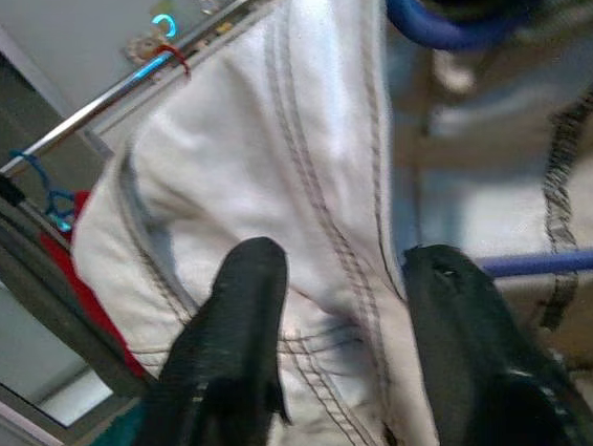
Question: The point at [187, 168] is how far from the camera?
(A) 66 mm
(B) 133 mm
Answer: (B)

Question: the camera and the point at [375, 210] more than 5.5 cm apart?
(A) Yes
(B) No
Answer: (A)

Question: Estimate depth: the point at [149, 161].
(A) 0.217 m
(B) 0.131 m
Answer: (B)

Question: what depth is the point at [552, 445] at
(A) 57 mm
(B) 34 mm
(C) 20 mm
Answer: (A)

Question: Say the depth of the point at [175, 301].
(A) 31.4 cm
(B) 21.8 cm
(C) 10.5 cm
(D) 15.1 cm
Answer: (D)

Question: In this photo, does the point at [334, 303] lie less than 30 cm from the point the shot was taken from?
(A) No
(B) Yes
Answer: (B)

